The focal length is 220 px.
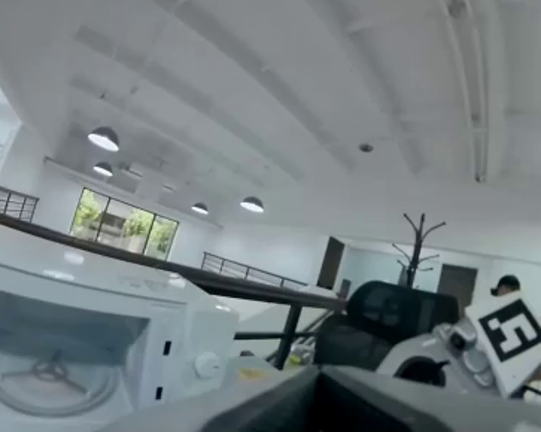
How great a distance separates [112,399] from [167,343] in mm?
193

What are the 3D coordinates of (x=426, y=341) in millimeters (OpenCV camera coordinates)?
(162, 127, 175)

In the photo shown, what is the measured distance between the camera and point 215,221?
737.2cm

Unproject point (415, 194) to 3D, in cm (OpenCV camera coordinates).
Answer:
(291.5, -53.2, 407.7)

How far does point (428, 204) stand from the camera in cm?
383.9

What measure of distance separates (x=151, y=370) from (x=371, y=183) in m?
5.238

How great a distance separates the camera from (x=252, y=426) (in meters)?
0.053

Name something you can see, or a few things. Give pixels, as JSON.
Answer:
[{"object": "glass turntable", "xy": [45, 379]}, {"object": "microwave", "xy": [60, 328]}]

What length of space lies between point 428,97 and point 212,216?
6.484 m

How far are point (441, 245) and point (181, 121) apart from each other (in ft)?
19.440

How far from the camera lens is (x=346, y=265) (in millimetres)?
5737

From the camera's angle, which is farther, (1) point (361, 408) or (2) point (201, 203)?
(2) point (201, 203)

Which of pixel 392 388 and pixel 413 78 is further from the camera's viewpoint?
pixel 413 78

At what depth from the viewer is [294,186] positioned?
247.48 inches

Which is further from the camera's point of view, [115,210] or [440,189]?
[115,210]

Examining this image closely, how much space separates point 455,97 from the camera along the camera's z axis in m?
2.390

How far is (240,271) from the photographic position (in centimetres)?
669.2

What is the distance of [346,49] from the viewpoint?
2460mm
